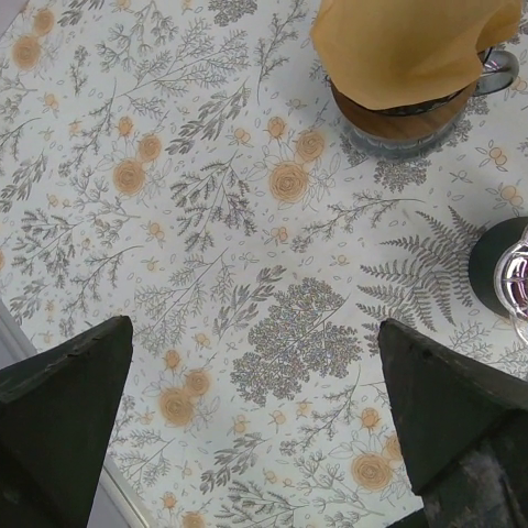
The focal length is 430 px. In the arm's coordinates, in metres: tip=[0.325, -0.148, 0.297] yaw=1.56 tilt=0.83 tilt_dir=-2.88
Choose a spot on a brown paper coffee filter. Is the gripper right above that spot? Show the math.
Brown paper coffee filter: at (392, 54)
Going straight down, the gripper lands at: (336, 269)
Offset right in the image ≈ 0.045 m
Offset up in the image ≈ 0.148 m
Image right, in the arm's axes = (cos(yaw), sin(yaw)) = (cos(1.56), sin(1.56)) = (0.011, 1.000)
Image up, in the arm's axes = (-sin(yaw), cos(yaw)) = (-1.000, 0.011)
Move = offset right × image right + offset up × image up = 0.045 × (0.011, 1.000) + 0.148 × (-1.000, 0.011) = (-0.148, 0.047) m
New position = tip + move = (0.325, -0.148) + (-0.148, 0.047) = (0.177, -0.101) m
Length of the move = √((-0.148)² + 0.047²) = 0.155 m
Lined up (within 0.02 m)? 0.155 ≥ 0.02, so no
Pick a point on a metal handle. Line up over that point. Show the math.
Metal handle: at (502, 66)
Going straight down, the gripper lands at: (336, 269)
Offset right in the image ≈ 0.121 m
Offset up in the image ≈ 0.153 m
Image right, in the arm's axes = (cos(yaw), sin(yaw)) = (cos(1.56), sin(1.56)) = (0.011, 1.000)
Image up, in the arm's axes = (-sin(yaw), cos(yaw)) = (-1.000, 0.011)
Move = offset right × image right + offset up × image up = 0.121 × (0.011, 1.000) + 0.153 × (-1.000, 0.011) = (-0.152, 0.123) m
New position = tip + move = (0.325, -0.148) + (-0.152, 0.123) = (0.173, -0.025) m
Length of the move = √((-0.152)² + 0.123²) = 0.196 m
Already lined up (within 0.02 m)? 0.196 ≥ 0.02, so no
